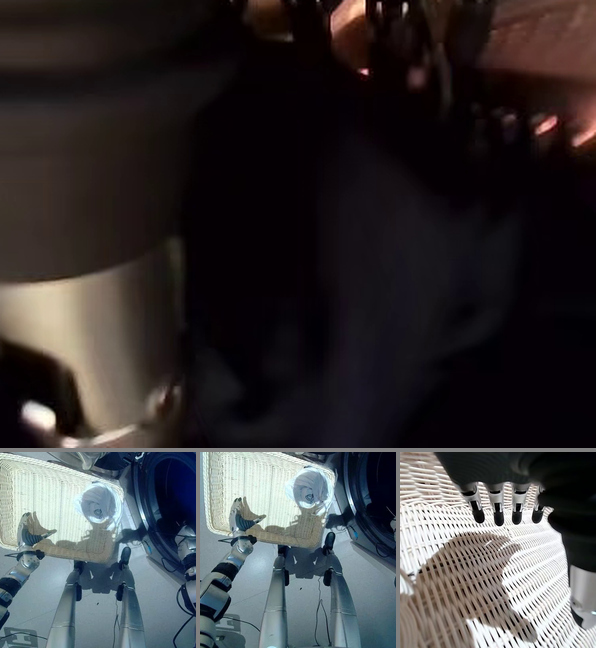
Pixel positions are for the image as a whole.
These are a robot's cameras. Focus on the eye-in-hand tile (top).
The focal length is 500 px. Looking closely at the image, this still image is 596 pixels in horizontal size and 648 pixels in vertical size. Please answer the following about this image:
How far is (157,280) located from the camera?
3.25 inches

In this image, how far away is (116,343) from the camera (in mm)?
83

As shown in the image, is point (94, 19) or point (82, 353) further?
point (82, 353)

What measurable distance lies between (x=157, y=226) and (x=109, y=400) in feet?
0.107

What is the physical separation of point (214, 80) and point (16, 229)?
0.106 ft

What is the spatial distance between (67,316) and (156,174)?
2.6 centimetres

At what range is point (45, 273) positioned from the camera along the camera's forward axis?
0.240 ft

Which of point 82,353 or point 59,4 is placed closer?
point 59,4

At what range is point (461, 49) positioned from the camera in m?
0.128

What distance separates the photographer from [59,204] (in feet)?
0.218

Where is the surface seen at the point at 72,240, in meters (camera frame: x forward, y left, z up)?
(0.071, 0.031, -0.002)

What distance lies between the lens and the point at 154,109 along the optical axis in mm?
62

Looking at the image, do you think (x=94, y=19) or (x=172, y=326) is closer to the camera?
(x=94, y=19)

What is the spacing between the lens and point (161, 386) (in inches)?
3.67

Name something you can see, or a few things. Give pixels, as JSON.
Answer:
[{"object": "dark bluish cloth", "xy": [364, 313]}]

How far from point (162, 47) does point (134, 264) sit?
34 millimetres

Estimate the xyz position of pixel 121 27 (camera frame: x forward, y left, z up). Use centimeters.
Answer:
(5.5, 1.9, 2.2)

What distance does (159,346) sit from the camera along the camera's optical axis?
0.089 metres
